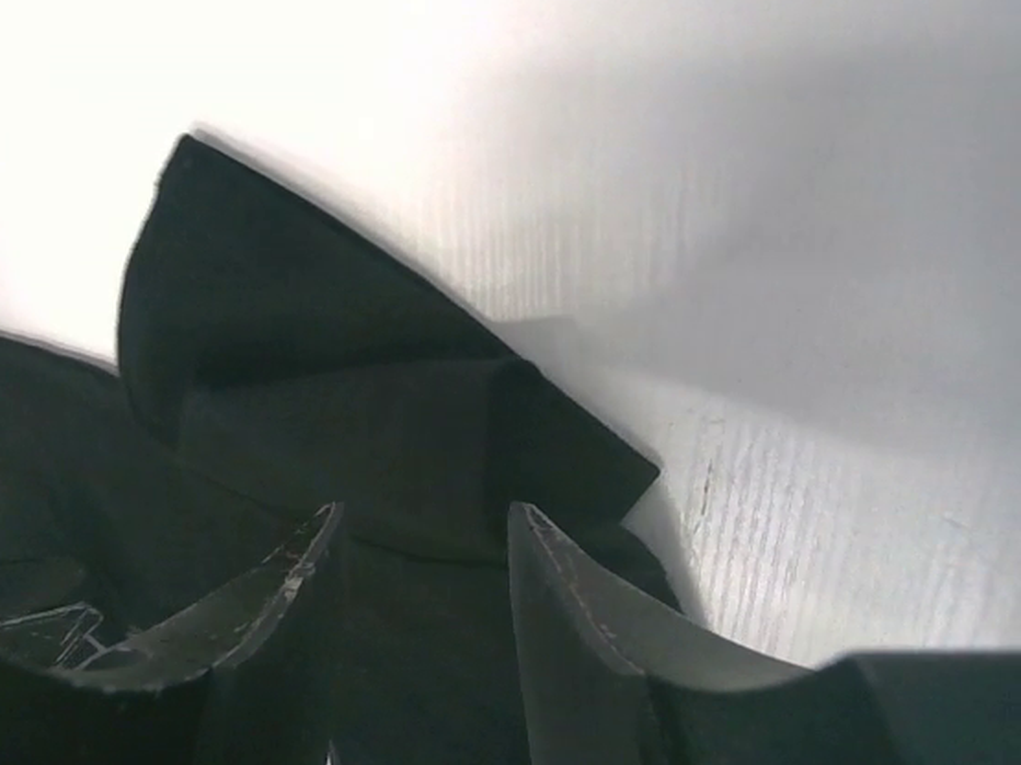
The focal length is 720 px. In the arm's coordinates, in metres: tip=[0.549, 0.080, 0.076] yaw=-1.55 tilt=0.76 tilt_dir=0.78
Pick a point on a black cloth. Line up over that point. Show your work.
Black cloth: at (298, 372)
Spot straight below the gripper: (534, 446)
Gap right in the picture ≈ -0.084 m
Gap up in the picture ≈ 0.009 m
Picture right, in the arm's axes = (cos(yaw), sin(yaw)) = (cos(-1.55), sin(-1.55)) = (0.021, -1.000)
Picture up, in the arm's axes = (-sin(yaw), cos(yaw)) = (1.000, 0.021)
Move = gap right × picture right + gap up × picture up = -0.084 × (0.021, -1.000) + 0.009 × (1.000, 0.021) = (0.007, 0.084) m
Target = tip + move = (0.549, 0.080) + (0.007, 0.084) = (0.556, 0.164) m
Distance to move = √(0.007² + 0.084²) = 0.084 m
Lined up to begin with (within 0.02 m)? 0.084 ≥ 0.02, so no
